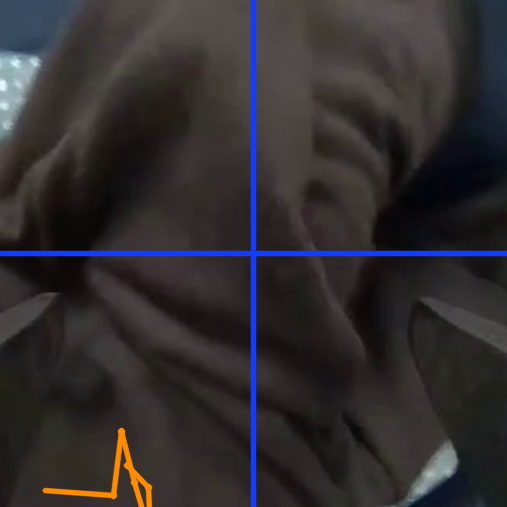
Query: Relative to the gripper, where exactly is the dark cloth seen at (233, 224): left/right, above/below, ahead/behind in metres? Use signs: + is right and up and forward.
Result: -0.003, +0.028, -0.012
